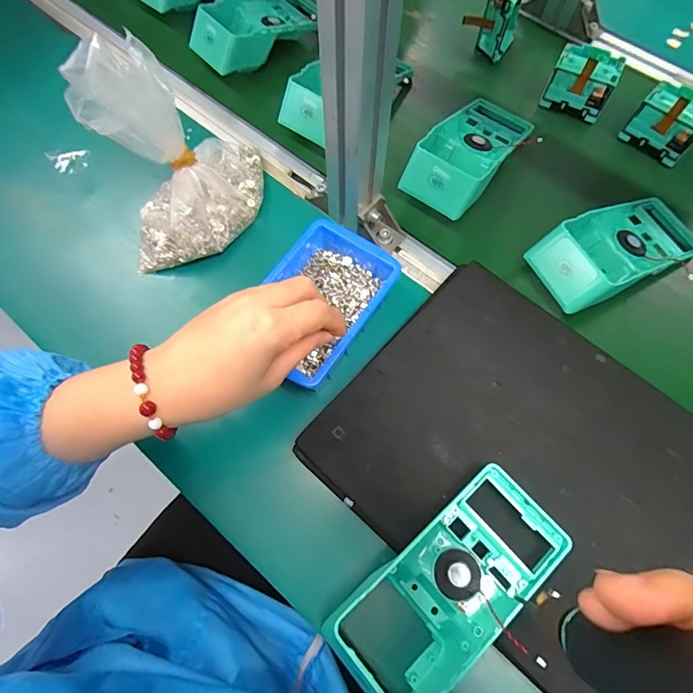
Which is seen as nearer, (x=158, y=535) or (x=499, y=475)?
(x=499, y=475)

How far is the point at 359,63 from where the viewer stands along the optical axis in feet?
0.938

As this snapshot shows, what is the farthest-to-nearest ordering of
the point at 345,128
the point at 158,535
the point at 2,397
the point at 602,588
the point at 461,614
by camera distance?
the point at 158,535
the point at 345,128
the point at 461,614
the point at 2,397
the point at 602,588

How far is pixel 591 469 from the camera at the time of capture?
13.76 inches

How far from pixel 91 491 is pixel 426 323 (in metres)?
0.970

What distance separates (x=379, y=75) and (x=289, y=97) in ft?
0.717

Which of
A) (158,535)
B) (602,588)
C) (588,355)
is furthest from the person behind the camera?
(158,535)

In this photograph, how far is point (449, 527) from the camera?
32.2cm

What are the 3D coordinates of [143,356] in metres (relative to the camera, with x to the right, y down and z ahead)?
(-0.136, 0.007, 0.284)

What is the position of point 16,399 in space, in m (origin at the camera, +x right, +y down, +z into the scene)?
(-0.205, 0.033, 0.262)

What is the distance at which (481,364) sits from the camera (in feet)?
1.249

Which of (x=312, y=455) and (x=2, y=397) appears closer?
(x=2, y=397)

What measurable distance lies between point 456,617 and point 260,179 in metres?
0.457

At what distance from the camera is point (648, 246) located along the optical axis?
439mm

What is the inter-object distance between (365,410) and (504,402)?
122mm

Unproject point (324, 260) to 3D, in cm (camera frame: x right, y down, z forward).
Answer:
(-2.2, -8.7, 42.4)

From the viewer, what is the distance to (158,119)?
0.375 m

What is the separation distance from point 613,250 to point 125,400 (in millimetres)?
466

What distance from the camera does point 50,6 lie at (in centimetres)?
61.7

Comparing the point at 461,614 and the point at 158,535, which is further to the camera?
the point at 158,535

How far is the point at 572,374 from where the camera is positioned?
37.7cm

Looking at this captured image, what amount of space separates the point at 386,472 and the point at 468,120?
0.419m

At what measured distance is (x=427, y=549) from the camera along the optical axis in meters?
0.322
